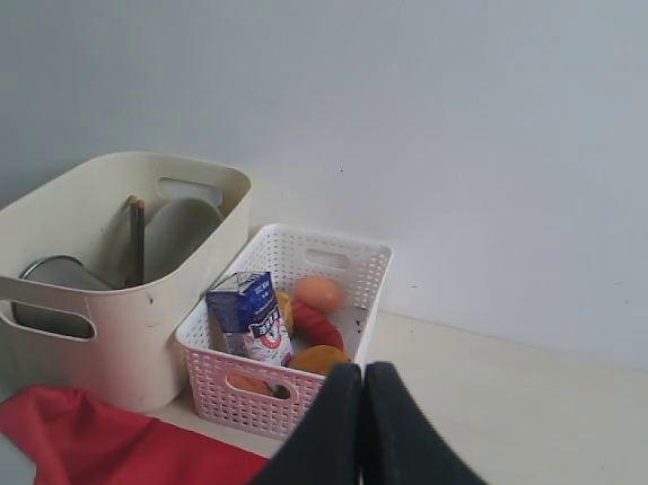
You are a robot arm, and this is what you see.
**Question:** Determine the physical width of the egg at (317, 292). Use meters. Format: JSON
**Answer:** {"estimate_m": 0.036}

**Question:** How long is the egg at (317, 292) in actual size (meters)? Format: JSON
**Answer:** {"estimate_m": 0.057}

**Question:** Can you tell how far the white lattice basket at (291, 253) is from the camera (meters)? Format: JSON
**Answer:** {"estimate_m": 0.629}

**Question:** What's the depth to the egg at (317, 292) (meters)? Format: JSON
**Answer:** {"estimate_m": 0.608}

